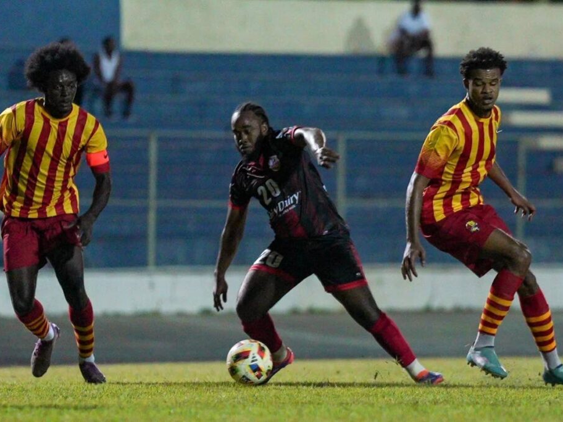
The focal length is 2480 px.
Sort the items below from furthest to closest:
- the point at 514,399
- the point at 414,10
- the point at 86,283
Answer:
the point at 414,10
the point at 86,283
the point at 514,399

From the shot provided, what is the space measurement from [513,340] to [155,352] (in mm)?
4325

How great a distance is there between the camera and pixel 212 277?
1244 inches

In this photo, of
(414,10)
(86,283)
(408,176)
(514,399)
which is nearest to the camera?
(514,399)

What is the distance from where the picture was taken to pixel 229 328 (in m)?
28.8

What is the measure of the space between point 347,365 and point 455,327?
8.16 m

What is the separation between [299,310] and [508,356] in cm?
947

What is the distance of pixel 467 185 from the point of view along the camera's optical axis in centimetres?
1680

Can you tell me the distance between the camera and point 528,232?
3525 centimetres

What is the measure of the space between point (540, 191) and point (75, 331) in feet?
75.9

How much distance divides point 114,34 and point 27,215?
84.2ft

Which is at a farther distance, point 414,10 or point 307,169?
point 414,10

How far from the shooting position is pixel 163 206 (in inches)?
1252

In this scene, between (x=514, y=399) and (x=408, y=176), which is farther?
(x=408, y=176)

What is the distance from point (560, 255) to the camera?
3472 centimetres

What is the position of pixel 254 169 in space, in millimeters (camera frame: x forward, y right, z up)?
(16578, -184, 275)

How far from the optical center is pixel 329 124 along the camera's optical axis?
41.2 m

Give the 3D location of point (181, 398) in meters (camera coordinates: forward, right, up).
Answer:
(14.57, -0.59, -1.10)

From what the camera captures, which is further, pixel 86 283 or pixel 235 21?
pixel 235 21

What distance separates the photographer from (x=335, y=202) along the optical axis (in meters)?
33.0

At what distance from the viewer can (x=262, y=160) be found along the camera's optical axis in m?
16.5

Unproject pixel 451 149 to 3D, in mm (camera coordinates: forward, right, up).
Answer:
(16330, 1120, 405)

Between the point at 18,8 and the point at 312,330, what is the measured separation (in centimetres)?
1395
